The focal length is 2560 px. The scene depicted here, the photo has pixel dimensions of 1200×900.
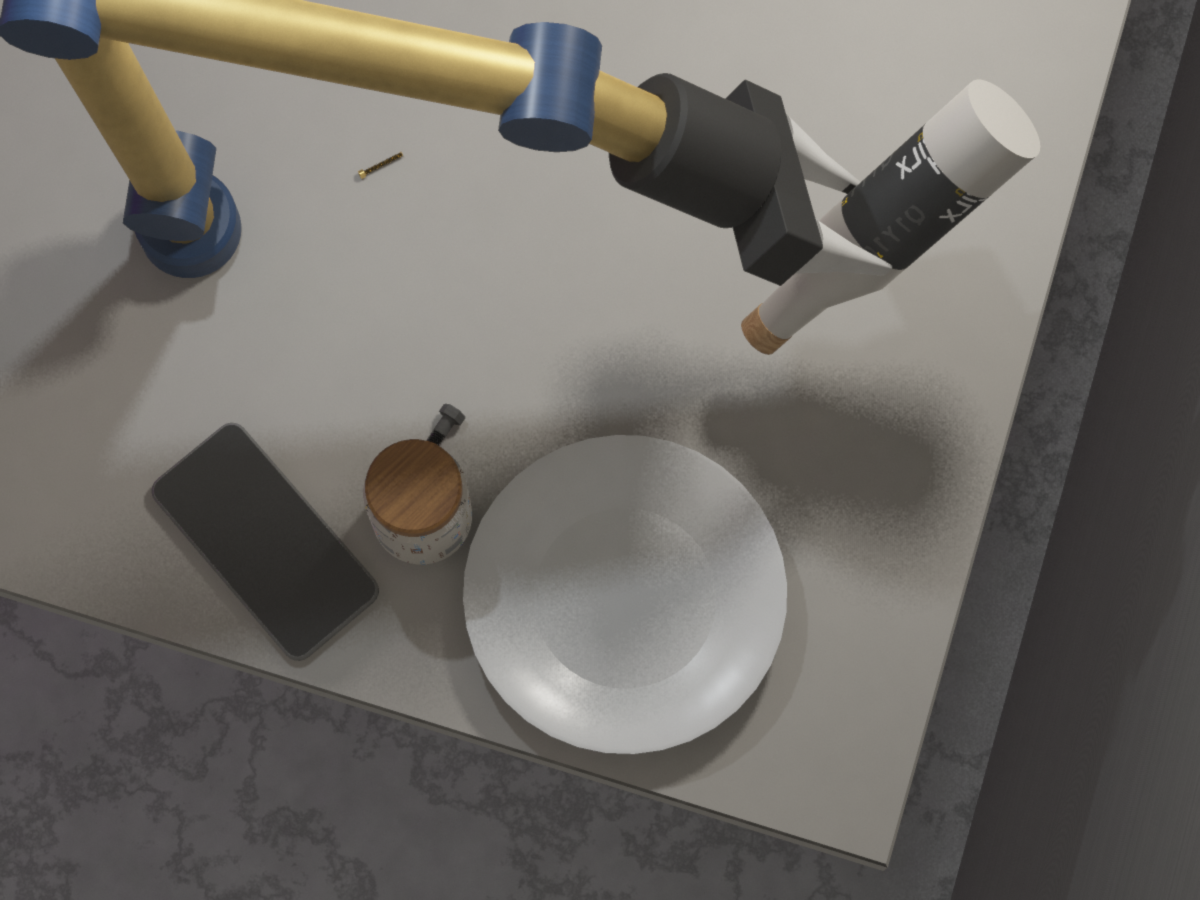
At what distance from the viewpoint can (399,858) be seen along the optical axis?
250.5cm

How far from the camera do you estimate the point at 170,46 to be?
54.83 inches

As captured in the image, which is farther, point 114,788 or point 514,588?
point 114,788

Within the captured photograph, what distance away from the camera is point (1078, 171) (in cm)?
178.0

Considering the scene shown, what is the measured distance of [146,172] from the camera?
159.5cm

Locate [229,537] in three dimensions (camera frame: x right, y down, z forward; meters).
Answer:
(-0.247, 0.058, 1.708)

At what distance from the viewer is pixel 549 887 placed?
2499mm

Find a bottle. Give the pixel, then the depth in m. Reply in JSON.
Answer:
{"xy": [908, 204], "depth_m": 1.569}

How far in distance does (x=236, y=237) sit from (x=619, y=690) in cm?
40.6

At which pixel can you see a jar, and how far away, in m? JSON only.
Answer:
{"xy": [417, 501], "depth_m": 1.625}

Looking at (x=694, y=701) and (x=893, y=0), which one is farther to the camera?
(x=893, y=0)

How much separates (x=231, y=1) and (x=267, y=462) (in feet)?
1.36

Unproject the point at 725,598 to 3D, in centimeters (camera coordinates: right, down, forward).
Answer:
(8.3, 9.9, 170.1)

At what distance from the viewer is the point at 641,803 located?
251.9 cm

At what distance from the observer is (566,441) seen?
1.73m

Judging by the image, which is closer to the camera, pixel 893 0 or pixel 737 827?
pixel 893 0

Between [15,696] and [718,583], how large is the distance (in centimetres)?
107.7

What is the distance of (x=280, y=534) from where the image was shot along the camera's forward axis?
170.8 centimetres

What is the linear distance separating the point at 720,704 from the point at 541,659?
12.2 centimetres
